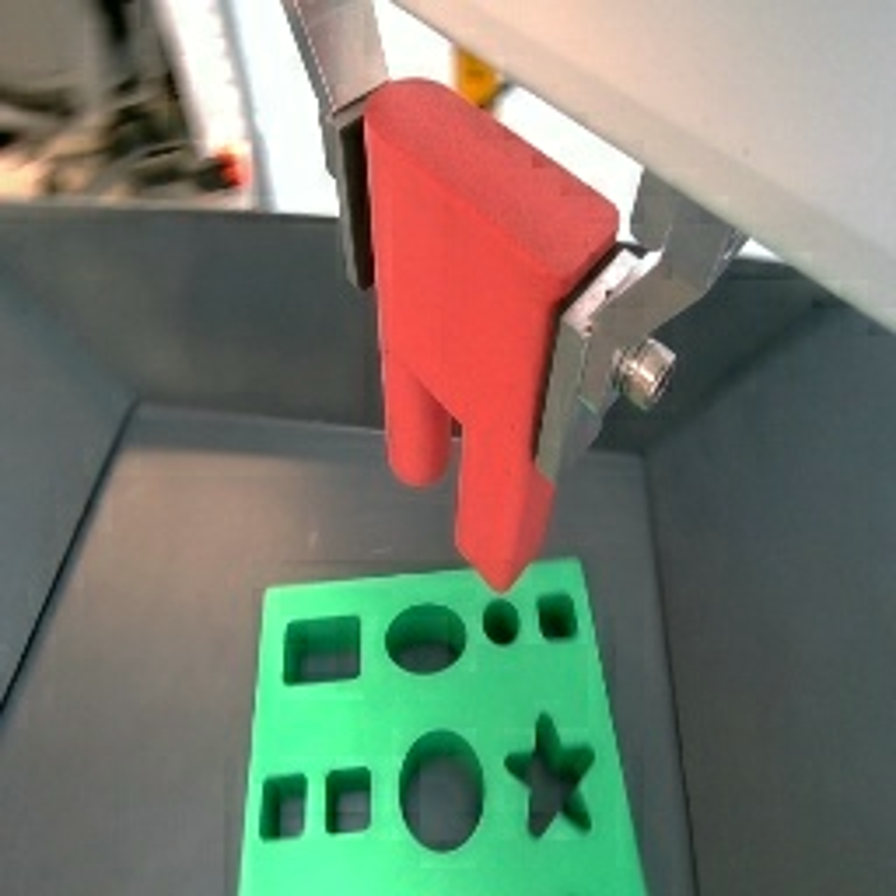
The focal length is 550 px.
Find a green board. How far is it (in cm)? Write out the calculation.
Location: (435, 733)
Opposite edges: (253, 728), (610, 728)
Apparent size = 610 - 253 = 357 px
True size ≈ 22.8 cm
Distance from the camera = focal length · true size / apparent size = 550 · 22.8 / 357 = 35.1 cm
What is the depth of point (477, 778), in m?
0.35
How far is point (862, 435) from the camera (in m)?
0.36
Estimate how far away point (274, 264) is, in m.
0.43
